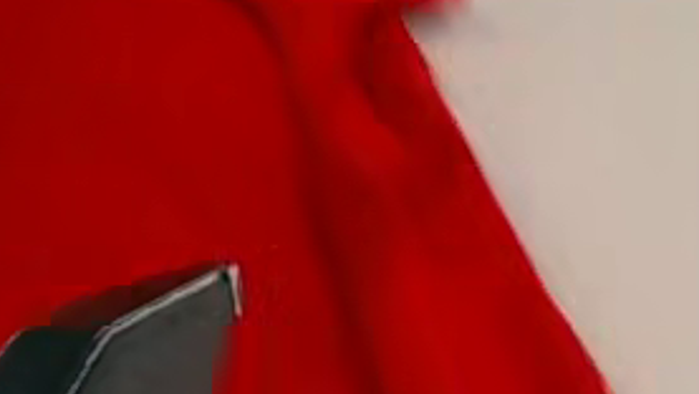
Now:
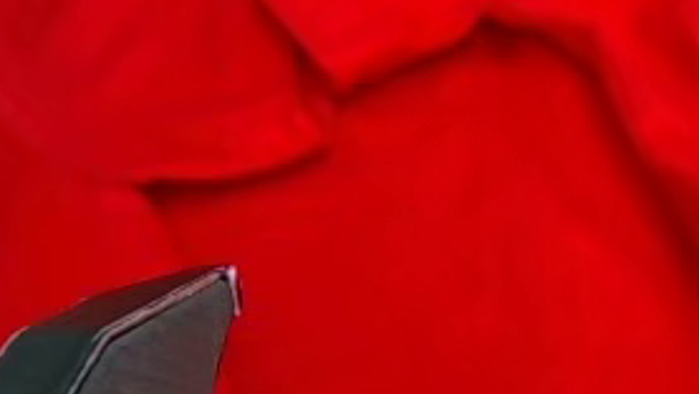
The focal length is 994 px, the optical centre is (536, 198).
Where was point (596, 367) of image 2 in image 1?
hidden
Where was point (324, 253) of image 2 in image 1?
out of view
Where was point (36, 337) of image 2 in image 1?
on the gripper
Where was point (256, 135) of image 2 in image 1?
out of view
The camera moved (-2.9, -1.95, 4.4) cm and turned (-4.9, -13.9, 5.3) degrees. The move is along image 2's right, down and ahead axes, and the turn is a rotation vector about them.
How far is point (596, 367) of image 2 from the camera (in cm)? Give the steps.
Match in image 1: hidden, so can't triangulate
Depth ~ 19.0 cm
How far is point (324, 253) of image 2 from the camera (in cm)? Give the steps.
Match in image 1: out of view, so can't triangulate
Depth ~ 21.5 cm
